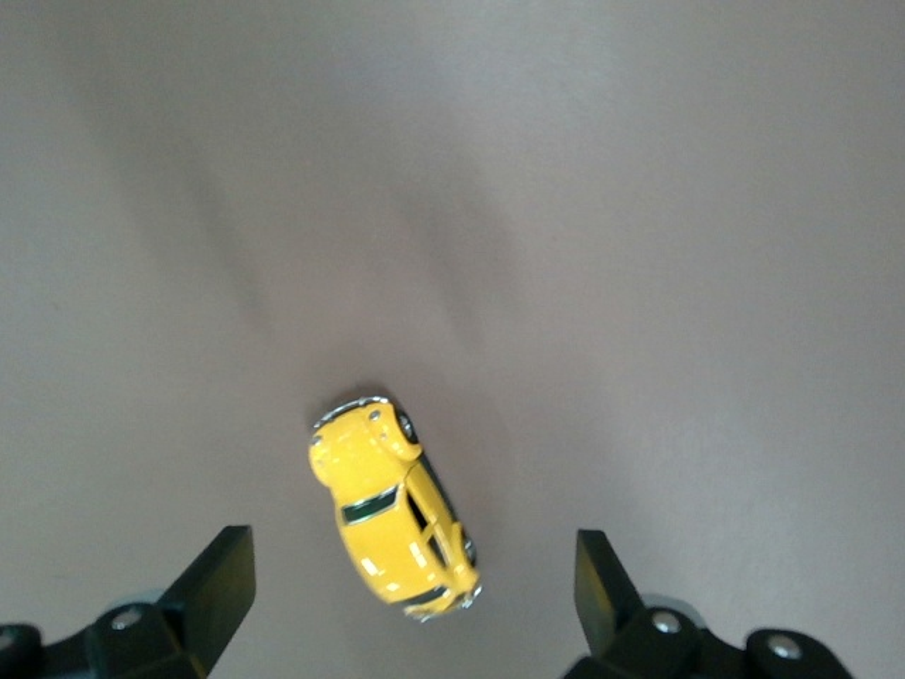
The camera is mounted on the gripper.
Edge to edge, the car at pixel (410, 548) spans 4.9 centimetres.
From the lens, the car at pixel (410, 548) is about 23.0 centimetres away.
